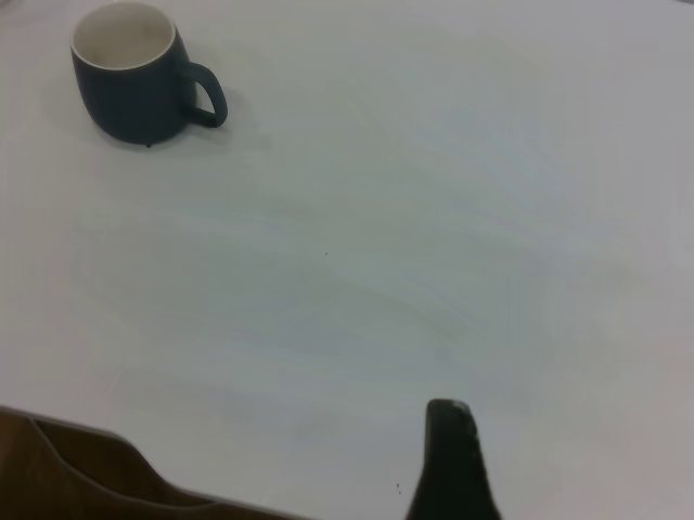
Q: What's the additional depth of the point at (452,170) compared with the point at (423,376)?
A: 93 mm
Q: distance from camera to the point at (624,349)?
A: 496 mm
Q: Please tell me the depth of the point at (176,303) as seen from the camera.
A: 507 mm
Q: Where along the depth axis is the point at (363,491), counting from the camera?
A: 443 mm
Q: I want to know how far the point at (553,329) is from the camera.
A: 503 mm
